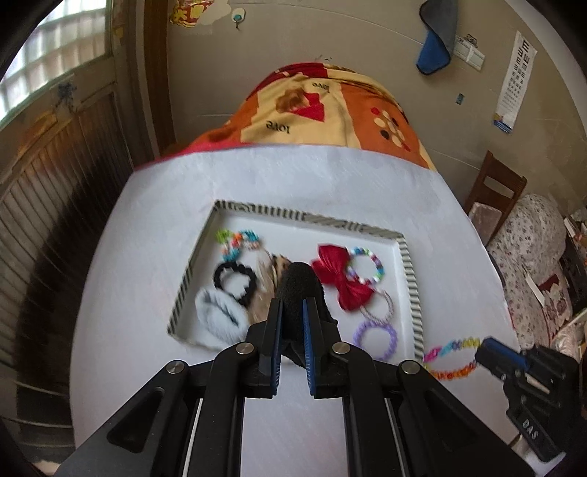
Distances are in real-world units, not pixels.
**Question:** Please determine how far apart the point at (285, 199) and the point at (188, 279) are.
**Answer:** 21.5cm

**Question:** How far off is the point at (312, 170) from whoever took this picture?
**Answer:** 41.7cm

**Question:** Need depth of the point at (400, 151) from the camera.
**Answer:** 48.3cm

